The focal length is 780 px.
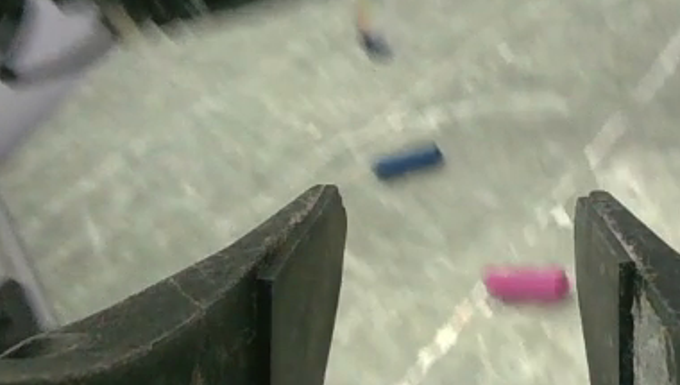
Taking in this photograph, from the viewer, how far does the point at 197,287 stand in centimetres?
10.5

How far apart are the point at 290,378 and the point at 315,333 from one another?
0.051 ft

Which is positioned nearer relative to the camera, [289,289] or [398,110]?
[289,289]

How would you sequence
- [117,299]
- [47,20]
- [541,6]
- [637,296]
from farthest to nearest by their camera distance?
1. [47,20]
2. [117,299]
3. [541,6]
4. [637,296]

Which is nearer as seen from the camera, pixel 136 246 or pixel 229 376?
pixel 229 376

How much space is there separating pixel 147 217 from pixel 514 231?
300mm

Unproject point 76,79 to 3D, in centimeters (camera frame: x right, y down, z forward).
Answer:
(-24.5, -10.9, 78.7)

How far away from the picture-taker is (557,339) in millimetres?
359

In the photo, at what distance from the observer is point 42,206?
0.69m

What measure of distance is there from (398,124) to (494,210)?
4.16 inches

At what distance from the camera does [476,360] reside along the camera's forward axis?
37.9 cm

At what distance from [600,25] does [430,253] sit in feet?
0.55

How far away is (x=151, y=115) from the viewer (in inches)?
26.45

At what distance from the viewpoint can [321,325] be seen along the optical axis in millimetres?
134

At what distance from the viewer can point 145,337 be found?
0.280 ft

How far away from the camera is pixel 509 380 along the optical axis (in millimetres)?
364

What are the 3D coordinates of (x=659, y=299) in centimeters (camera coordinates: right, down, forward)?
(3.6, 1.2, 8.4)

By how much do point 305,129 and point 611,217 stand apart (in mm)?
438

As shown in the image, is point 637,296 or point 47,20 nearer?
point 637,296

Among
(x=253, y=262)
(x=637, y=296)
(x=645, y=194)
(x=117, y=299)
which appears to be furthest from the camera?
(x=117, y=299)

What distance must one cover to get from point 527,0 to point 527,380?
248 mm

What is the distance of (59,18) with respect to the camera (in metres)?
0.76

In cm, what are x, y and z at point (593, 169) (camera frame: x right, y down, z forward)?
(13.2, -1.1, 39.2)
